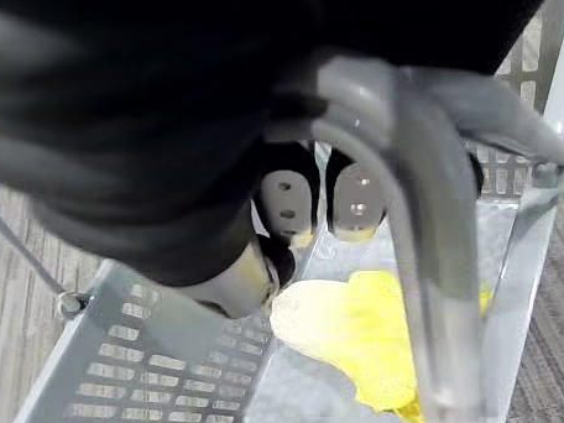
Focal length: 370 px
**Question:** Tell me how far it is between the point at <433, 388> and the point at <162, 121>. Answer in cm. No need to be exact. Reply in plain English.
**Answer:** 7 centimeters

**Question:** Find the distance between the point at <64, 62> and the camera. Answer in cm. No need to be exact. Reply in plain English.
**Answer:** 5 centimeters from the camera.

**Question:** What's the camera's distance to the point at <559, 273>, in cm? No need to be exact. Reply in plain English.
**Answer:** Roughly 49 centimeters from the viewpoint.

